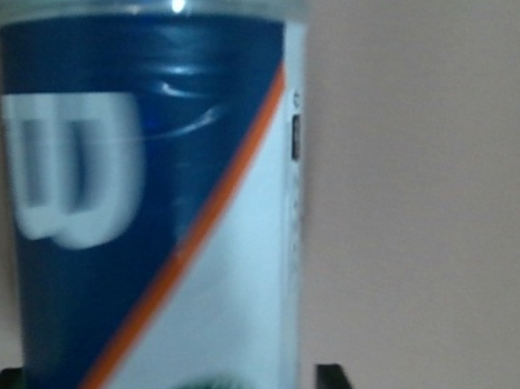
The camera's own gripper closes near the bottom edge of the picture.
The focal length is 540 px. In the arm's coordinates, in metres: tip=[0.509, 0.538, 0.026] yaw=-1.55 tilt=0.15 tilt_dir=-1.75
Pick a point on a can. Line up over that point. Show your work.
Can: at (157, 199)
Spot straight below the gripper: (173, 381)
Gap right in the image ≈ -0.007 m
Gap up in the image ≈ 0.066 m
Image right, in the arm's axes = (cos(yaw), sin(yaw)) = (cos(-1.55), sin(-1.55)) = (0.021, -1.000)
Image up, in the arm's axes = (-sin(yaw), cos(yaw)) = (1.000, 0.021)
Move = gap right × image right + gap up × image up = -0.007 × (0.021, -1.000) + 0.066 × (1.000, 0.021) = (0.066, 0.008) m
Target = tip + move = (0.509, 0.538) + (0.066, 0.008) = (0.575, 0.546) m
Distance to move = √(0.066² + 0.008²) = 0.066 m
Already lined up (within 0.02 m)? 0.066 ≥ 0.02, so no
